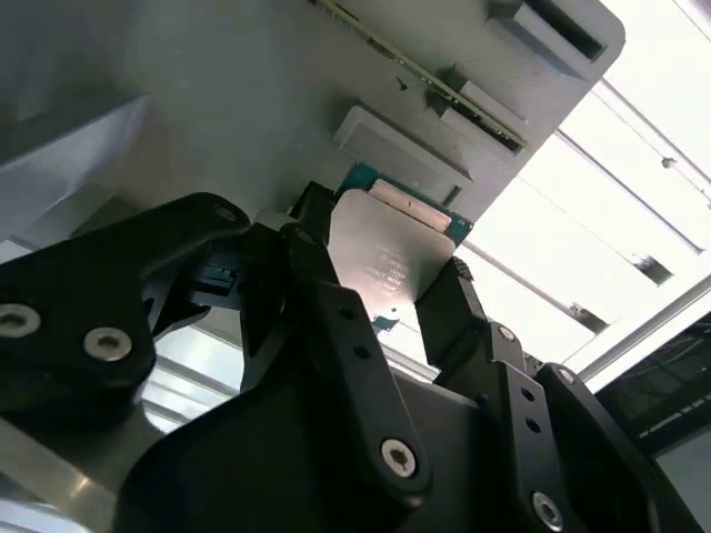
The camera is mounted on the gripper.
1. Is the point at (489, 291) located more distant from the camera compared to the point at (451, 470)?
yes
2. Can you see whether the point at (39, 133) or the point at (524, 301) is farther from the camera?
the point at (524, 301)
3. How far away does the point at (648, 215) sit from the point where this was shot? In millimetres, please.
202 mm
